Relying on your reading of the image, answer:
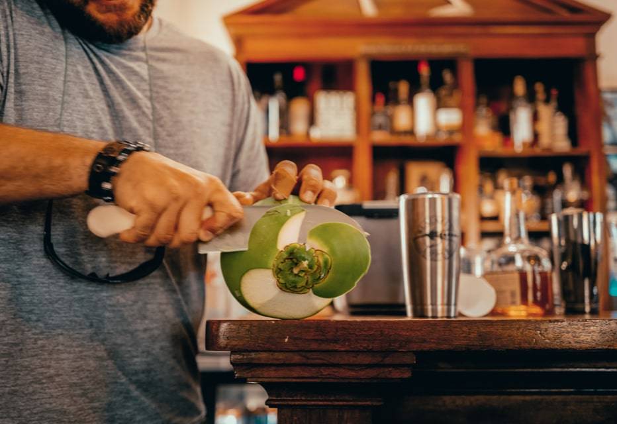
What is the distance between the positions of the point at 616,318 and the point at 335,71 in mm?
2661

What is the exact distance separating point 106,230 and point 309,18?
233 cm

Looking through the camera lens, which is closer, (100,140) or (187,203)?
(187,203)

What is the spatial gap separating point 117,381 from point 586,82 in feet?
9.08

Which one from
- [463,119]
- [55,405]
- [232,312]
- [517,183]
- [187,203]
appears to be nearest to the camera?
[187,203]

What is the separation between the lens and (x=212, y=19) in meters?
3.44

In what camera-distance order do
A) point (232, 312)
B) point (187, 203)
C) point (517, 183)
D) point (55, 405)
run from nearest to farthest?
point (187, 203)
point (55, 405)
point (517, 183)
point (232, 312)

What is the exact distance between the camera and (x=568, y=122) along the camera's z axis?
306cm

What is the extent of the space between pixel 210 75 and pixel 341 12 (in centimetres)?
187

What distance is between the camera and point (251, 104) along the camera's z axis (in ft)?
4.30

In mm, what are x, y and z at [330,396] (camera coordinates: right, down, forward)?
(25, 206, 636)

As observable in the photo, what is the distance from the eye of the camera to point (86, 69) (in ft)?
3.27

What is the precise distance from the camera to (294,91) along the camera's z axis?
124 inches

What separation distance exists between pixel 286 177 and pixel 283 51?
2.19 metres

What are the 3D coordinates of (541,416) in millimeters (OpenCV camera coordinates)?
(298, 261, 728)

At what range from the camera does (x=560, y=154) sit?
2.86m

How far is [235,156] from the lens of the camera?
1262 millimetres

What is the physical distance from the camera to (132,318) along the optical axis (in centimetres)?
94

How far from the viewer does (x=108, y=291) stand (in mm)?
923

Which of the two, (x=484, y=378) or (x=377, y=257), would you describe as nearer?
(x=484, y=378)

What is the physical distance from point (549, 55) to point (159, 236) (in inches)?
107

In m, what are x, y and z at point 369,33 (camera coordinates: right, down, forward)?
(0.30, -0.89, 2.83)

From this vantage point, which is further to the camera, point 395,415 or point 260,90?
point 260,90
